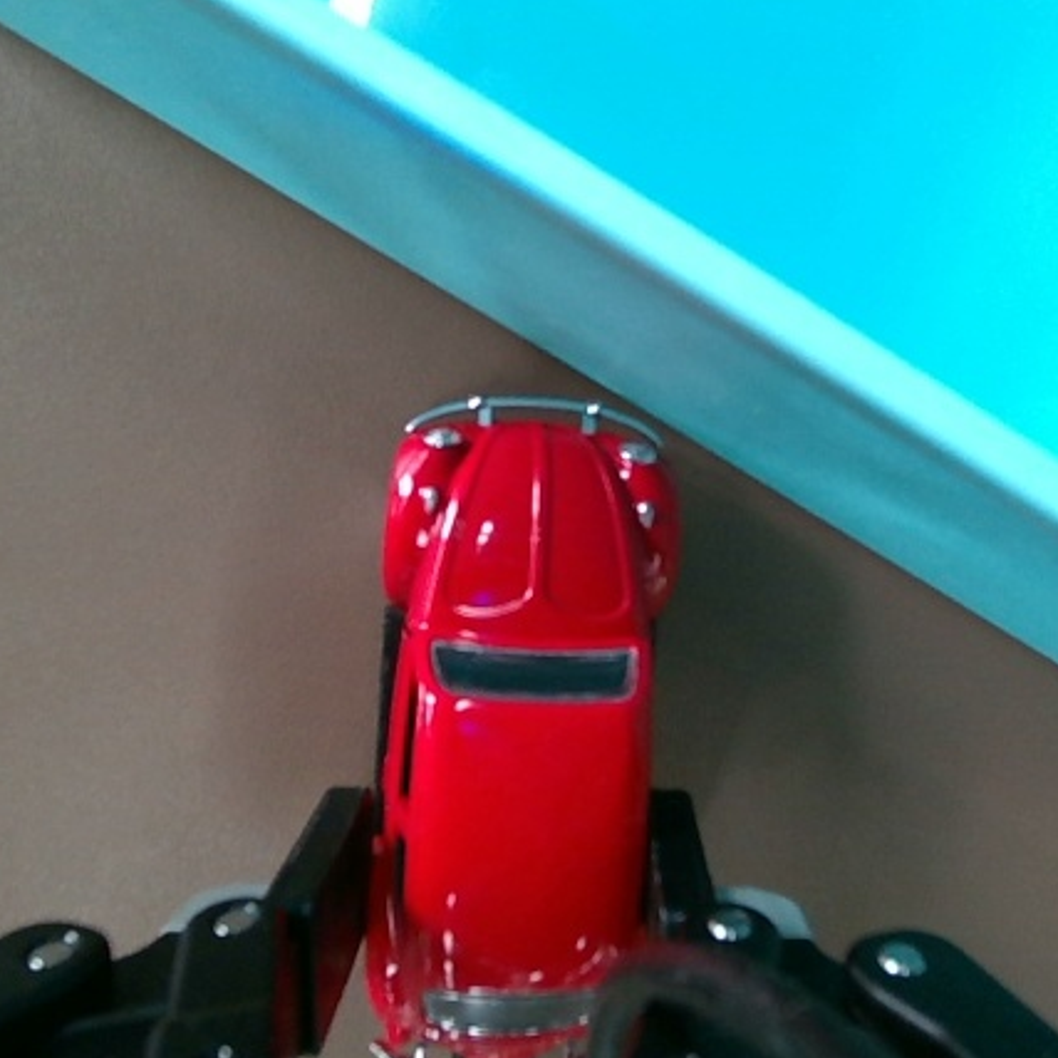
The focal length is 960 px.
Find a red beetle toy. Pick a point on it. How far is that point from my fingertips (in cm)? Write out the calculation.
Where the fingertips would meet: pixel (510, 841), depth ≈ 16.4 cm
Red beetle toy: pixel (531, 511), depth ≈ 13.6 cm
Forward = object depth − fingertip depth = 13.6 − 16.4 = -2.8 cm
Right of the fingertips ≈ 0.5 cm
Down from the fingertips ≈ -5.7 cm
Straight-line distance = √(forward² + right² + down²) = √((-2.8)² + 0.5² + (-5.7)²) = 6.4 cm
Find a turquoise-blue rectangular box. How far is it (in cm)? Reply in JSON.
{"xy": [950, 204], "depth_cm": 17.2}
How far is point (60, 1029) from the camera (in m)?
0.101
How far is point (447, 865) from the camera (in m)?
0.130
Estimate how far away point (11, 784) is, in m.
0.155
